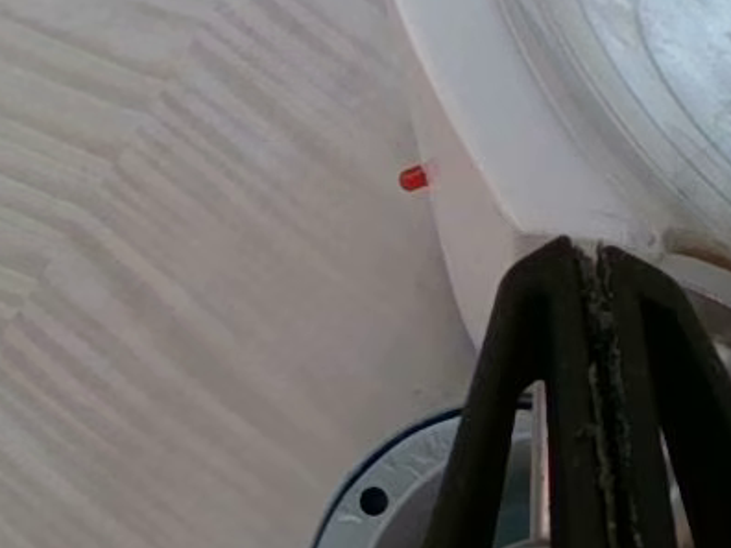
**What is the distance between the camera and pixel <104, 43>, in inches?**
16.6 in.

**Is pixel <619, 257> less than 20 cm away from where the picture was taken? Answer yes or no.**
Yes

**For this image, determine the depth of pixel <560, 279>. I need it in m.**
Pixel <560, 279> sits about 0.119 m away.

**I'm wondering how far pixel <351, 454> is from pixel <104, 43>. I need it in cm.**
The distance is about 16.5 cm.

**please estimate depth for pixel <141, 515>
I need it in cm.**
It's 38.7 cm away.

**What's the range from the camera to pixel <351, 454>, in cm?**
38.2 cm from the camera.

